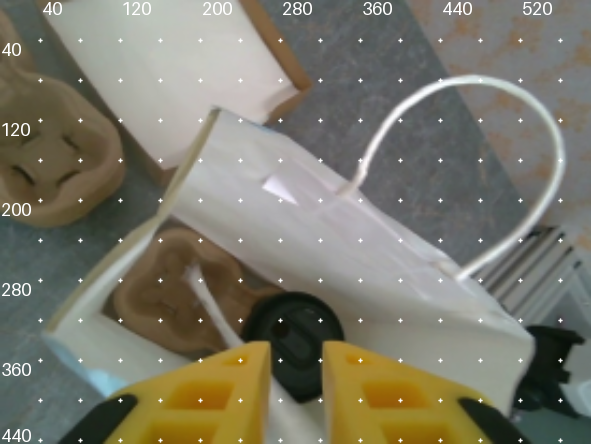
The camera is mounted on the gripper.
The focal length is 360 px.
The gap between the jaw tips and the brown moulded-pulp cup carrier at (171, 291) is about 303 millimeters.
